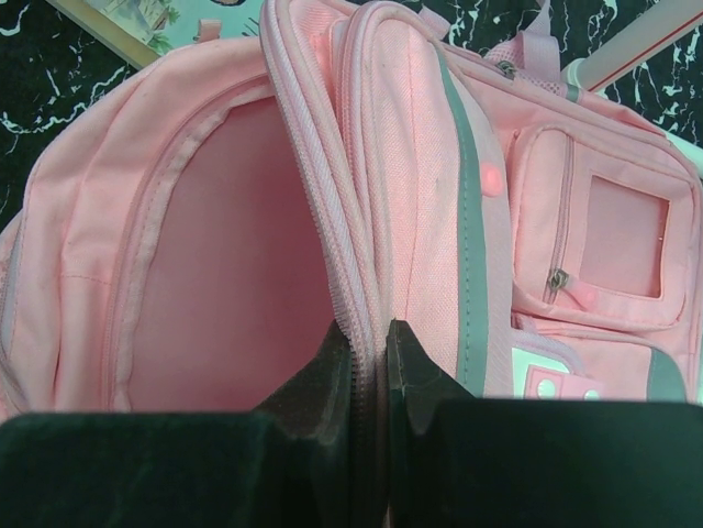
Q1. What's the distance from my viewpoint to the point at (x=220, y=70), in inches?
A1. About 9.6 in

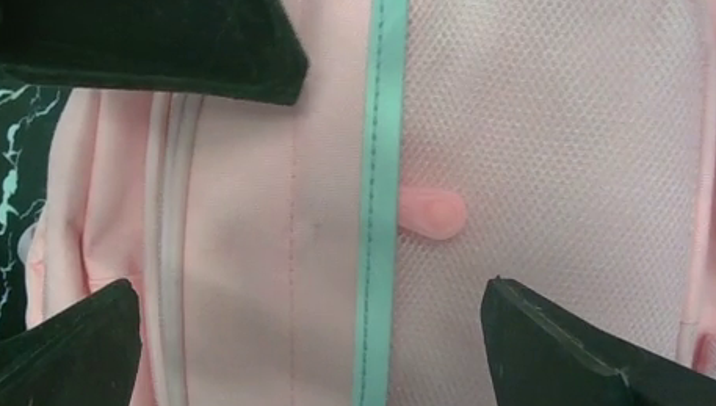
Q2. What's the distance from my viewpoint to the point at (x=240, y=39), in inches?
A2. About 5.9 in

